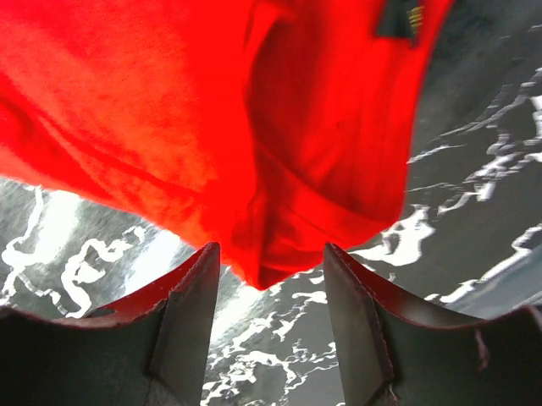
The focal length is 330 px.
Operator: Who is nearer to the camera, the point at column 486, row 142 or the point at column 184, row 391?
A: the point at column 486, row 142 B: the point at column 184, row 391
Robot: B
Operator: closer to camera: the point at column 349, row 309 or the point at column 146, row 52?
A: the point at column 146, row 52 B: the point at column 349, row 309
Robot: B
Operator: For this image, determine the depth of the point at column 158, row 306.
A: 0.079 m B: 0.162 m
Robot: A
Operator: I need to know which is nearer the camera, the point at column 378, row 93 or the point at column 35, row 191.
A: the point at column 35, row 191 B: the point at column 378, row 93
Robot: B
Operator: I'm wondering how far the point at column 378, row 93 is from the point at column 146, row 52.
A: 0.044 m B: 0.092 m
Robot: B
